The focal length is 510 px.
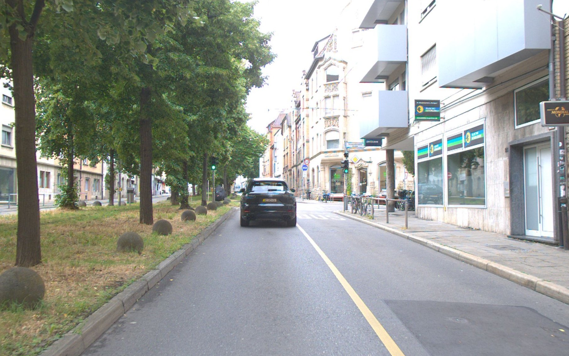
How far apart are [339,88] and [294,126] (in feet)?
87.2

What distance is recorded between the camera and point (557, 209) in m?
11.6

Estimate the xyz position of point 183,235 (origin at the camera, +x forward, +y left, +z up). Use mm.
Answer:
(12652, 2515, -1370)

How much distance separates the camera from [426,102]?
1879 cm

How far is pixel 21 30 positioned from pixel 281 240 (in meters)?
8.22

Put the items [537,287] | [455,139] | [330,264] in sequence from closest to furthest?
1. [537,287]
2. [330,264]
3. [455,139]

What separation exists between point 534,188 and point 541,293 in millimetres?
6533

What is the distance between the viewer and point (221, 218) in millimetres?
19489

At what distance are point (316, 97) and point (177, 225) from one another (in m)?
43.5

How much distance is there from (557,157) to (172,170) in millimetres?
13798

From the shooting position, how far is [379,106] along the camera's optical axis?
23.2 m

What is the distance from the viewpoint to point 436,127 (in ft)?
64.7

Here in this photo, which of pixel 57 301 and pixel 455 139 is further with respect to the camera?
pixel 455 139

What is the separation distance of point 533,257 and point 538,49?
4.63m

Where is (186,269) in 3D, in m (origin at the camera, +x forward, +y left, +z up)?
(8.76, 1.69, -1.51)

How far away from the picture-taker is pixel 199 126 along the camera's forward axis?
21.2 meters

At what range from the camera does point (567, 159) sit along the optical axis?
1132 centimetres

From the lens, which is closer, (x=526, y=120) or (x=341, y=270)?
(x=341, y=270)

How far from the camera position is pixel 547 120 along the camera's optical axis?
10413 mm

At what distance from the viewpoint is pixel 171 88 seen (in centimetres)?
1320

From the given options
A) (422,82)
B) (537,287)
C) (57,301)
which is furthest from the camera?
(422,82)

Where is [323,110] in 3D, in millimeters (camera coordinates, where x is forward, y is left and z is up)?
(53213, -4104, 6752)

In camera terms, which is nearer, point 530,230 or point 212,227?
point 530,230
